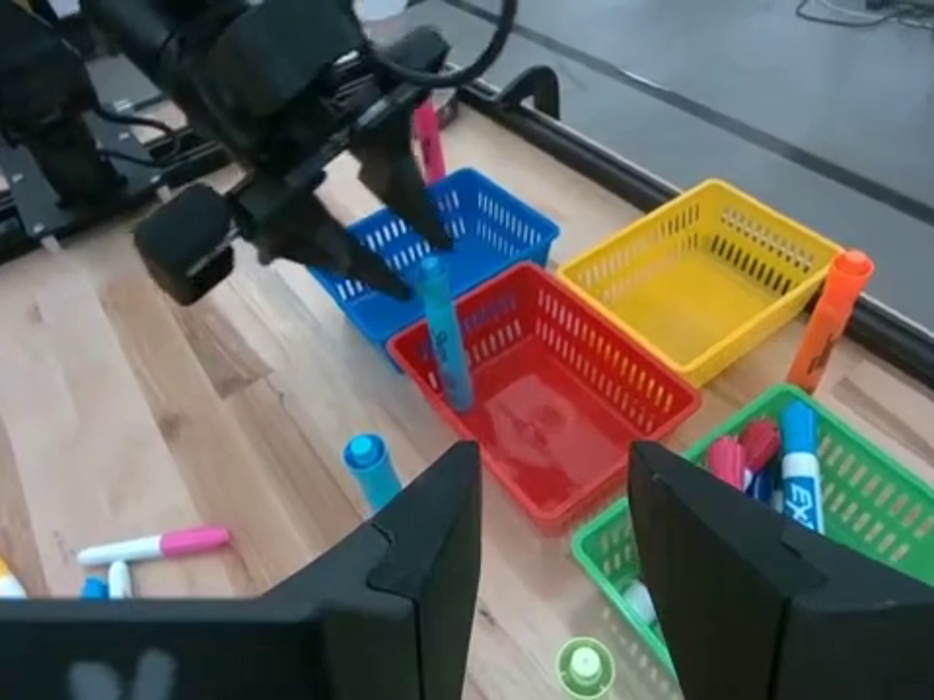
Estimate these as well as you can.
Which way must you shift to be aligned with the blue bin located at (475, 220): left or right?

left

Along the gripper's pointing direction, how far is the fingertip plane from the blue bin located at (475, 220) (centimeters)?

42.1

